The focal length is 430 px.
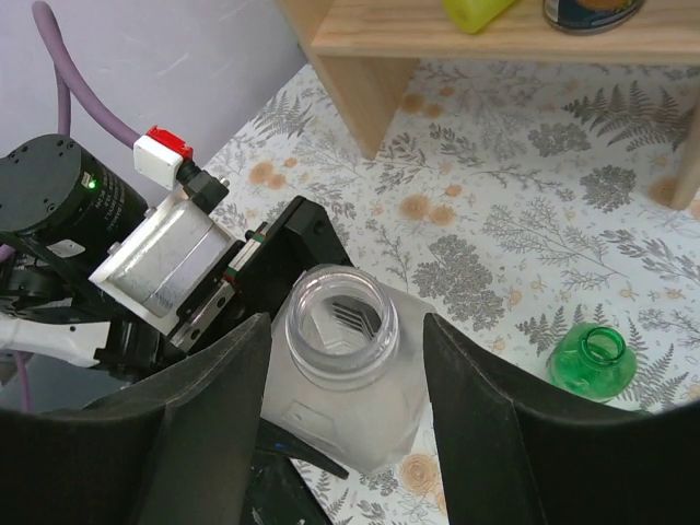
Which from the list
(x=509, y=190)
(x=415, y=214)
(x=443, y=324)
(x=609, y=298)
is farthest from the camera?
(x=415, y=214)

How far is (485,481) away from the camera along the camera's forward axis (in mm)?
80

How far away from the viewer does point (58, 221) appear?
0.20 metres

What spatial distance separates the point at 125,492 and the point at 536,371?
0.46 m

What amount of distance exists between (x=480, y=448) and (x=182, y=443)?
0.06m

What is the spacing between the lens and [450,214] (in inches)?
22.00

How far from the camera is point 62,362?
0.72 metres

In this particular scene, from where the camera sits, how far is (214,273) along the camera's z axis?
0.22 meters

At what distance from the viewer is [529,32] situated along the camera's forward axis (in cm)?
35.5

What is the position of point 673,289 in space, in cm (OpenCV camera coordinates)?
(33.0, 2.2, 43.5)

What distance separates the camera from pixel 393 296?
6.79 inches

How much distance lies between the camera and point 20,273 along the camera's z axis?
0.893 feet

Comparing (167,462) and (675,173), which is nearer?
(167,462)

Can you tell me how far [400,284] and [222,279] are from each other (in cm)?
35.1

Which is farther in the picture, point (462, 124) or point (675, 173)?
point (462, 124)

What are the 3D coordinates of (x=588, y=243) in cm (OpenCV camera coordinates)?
(26.9, -2.7, 48.2)

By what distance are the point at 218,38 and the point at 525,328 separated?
2.091 feet

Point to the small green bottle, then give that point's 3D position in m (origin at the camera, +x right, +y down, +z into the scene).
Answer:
(591, 360), at (0.172, 0.067, 0.305)
